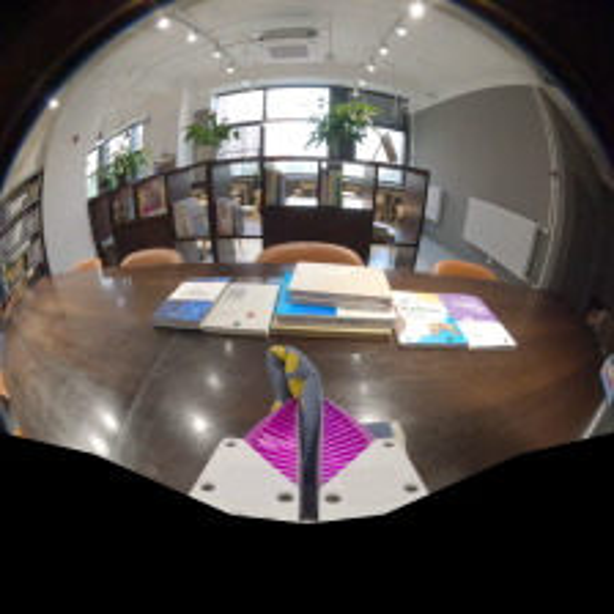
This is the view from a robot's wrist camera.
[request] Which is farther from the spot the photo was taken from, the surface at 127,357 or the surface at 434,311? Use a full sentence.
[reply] Between the surface at 127,357 and the surface at 434,311, the more distant from the lens is the surface at 434,311.
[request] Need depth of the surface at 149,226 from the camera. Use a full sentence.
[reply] Seen from the camera, the surface at 149,226 lies at a depth of 1.57 metres.
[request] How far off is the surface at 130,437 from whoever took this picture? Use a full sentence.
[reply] The distance between the lens and the surface at 130,437 is 0.26 metres.
